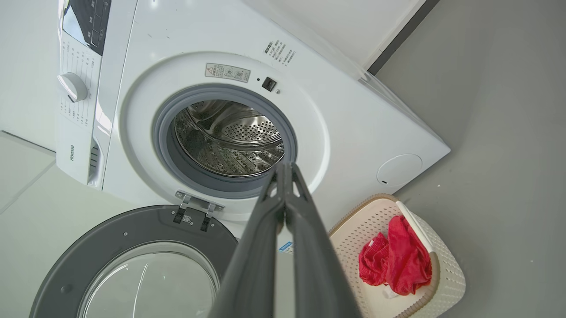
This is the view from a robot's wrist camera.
<question>What distance separates the spot at (411, 130) from the camera (millimetres)?</question>
<answer>The camera is 485 mm from the spot at (411, 130).</answer>
<question>depth from camera for the spot at (431, 158)
[millimetres]</question>
<answer>542 mm, roughly.</answer>
<question>At what distance from the camera does the spot at (190, 21) appear (millimetres)?</question>
<answer>Somewhere near 349 mm.</answer>
